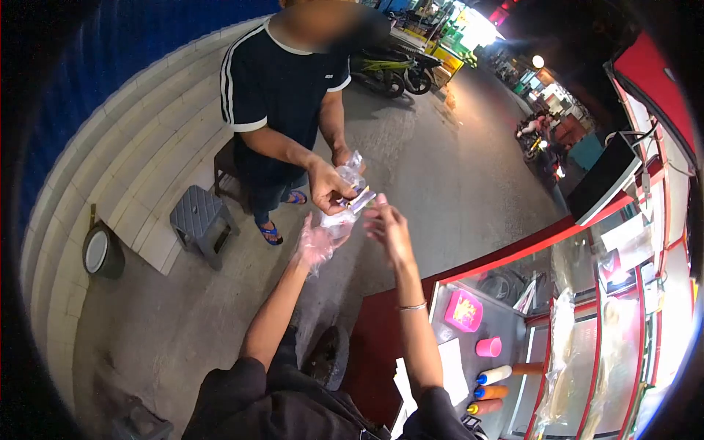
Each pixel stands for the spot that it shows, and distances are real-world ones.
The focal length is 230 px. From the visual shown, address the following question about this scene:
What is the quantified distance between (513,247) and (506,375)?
58.6 centimetres

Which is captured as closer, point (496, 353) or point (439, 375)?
point (439, 375)

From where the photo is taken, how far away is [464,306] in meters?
0.740

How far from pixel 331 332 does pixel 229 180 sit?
1.271 meters

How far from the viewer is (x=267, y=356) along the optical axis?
0.364 m

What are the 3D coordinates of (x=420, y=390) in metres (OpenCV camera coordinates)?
(0.116, 0.314, 0.342)

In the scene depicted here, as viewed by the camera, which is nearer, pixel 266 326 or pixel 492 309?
pixel 266 326

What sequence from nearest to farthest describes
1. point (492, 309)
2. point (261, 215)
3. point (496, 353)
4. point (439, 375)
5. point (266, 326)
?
1. point (439, 375)
2. point (266, 326)
3. point (496, 353)
4. point (492, 309)
5. point (261, 215)

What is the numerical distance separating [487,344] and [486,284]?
59.77 inches

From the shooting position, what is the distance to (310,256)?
52.3 centimetres

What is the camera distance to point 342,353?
97.1 centimetres

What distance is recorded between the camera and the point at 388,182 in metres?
2.254

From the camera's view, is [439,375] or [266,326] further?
[266,326]

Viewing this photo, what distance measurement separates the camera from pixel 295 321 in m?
1.297

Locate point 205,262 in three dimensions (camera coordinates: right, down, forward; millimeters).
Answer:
(-994, 216, 1190)

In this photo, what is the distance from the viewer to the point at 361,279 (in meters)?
1.688

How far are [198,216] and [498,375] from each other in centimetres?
154.4

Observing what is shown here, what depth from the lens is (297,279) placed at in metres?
0.498

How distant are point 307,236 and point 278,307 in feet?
0.616

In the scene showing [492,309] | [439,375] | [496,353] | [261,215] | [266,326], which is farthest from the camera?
[261,215]

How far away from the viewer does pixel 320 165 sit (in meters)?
0.454

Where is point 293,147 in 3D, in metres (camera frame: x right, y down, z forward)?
(-0.155, -0.188, 0.485)

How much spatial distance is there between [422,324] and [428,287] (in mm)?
365
